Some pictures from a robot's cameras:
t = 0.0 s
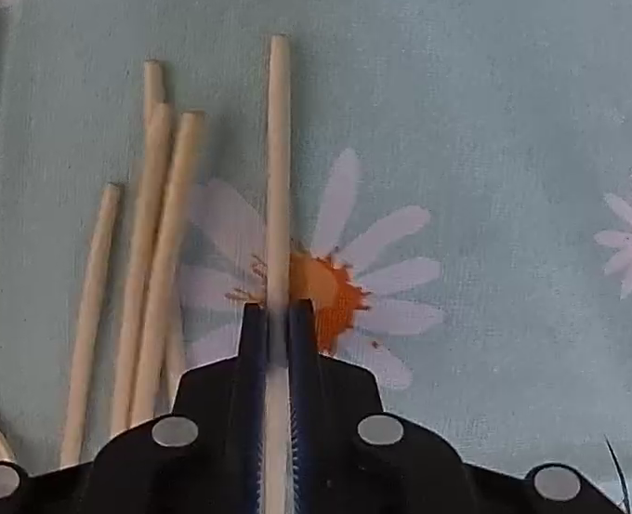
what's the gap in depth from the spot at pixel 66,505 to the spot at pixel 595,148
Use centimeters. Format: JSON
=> {"estimate_cm": 5.5}
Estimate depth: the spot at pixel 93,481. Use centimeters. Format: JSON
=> {"estimate_cm": 6.8}
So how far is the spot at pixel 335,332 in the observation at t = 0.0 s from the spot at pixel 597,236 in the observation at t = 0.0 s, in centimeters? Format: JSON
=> {"estimate_cm": 6.8}
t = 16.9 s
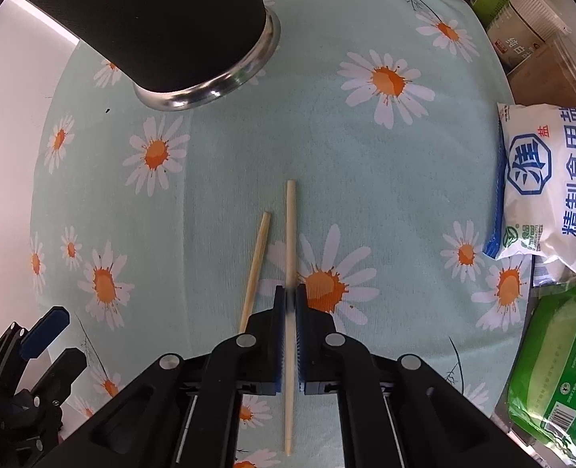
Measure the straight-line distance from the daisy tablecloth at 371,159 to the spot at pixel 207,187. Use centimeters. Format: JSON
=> {"estimate_cm": 9.3}
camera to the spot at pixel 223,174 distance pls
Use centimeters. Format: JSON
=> {"estimate_cm": 13.2}
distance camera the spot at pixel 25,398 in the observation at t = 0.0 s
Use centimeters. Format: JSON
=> {"estimate_cm": 13.5}
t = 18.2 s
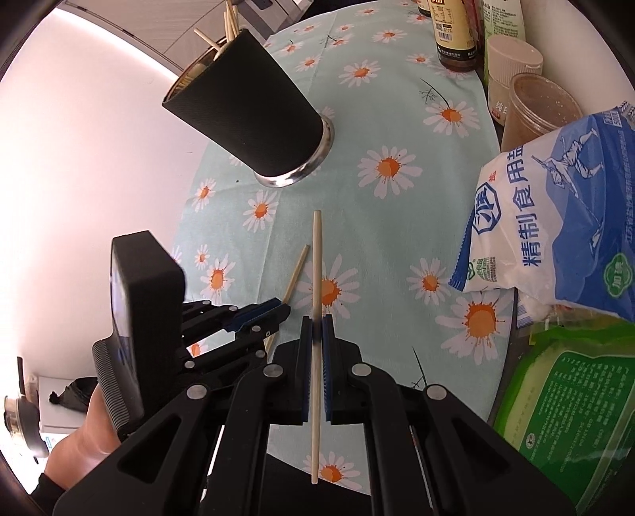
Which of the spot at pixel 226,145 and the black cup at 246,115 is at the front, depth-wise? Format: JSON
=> {"estimate": "black cup at 246,115"}
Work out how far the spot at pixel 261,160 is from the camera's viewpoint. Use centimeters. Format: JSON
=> {"estimate_cm": 24.2}
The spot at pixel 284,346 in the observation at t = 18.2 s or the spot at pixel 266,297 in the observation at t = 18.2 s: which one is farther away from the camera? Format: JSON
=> {"estimate": "spot at pixel 266,297 in the observation at t = 18.2 s"}
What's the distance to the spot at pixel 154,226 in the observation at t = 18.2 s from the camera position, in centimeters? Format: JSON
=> {"estimate_cm": 125.8}
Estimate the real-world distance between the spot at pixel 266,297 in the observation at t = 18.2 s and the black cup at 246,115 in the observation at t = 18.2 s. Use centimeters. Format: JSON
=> {"estimate_cm": 18.1}
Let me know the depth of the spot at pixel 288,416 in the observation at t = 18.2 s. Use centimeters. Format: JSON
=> {"estimate_cm": 6.5}
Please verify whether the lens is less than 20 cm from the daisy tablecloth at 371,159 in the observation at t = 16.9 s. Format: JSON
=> {"estimate": true}
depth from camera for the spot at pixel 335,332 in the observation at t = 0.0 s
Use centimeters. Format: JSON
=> {"estimate_cm": 13.2}
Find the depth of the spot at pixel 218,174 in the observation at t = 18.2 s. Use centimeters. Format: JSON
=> {"estimate_cm": 35.3}
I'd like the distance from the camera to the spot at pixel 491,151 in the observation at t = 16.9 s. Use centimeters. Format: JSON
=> {"estimate_cm": 11.5}
